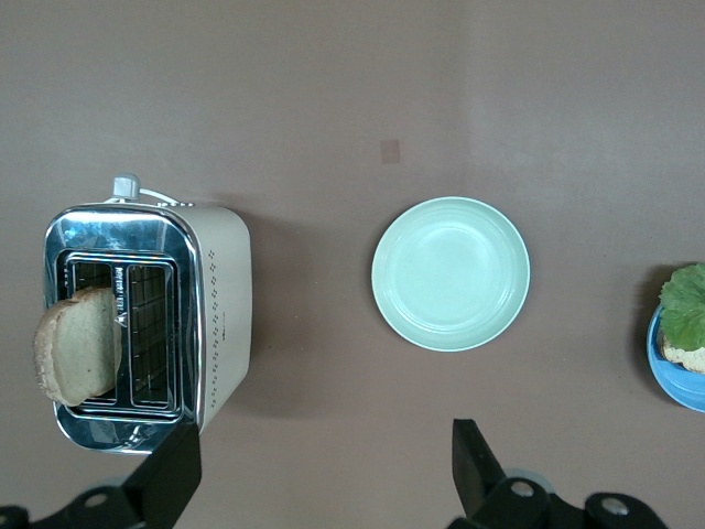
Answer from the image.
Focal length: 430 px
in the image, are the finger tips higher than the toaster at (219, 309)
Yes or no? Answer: No
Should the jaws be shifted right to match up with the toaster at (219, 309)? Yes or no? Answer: No
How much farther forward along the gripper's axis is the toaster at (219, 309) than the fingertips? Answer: 27.8 cm
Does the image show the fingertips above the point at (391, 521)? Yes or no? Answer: Yes
